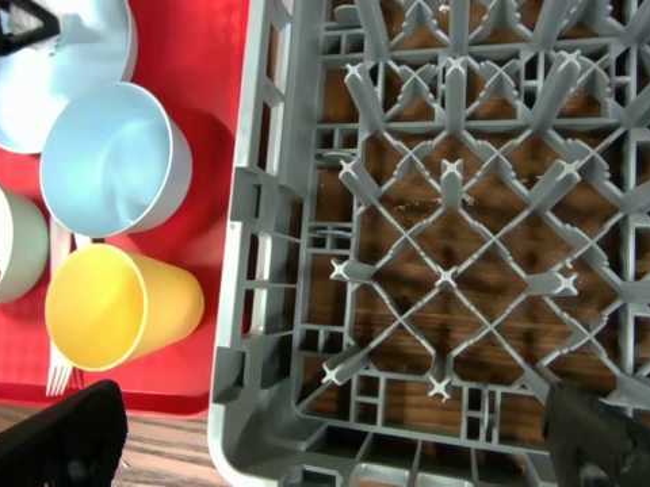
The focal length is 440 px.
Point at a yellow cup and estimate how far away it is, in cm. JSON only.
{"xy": [109, 310], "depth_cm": 31.1}
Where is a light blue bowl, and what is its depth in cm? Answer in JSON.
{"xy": [109, 160], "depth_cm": 37.7}
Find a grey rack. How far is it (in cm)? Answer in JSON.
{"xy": [448, 176], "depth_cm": 22.1}
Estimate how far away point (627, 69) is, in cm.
27.9
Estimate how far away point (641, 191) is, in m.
0.244
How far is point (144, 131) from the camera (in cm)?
37.1
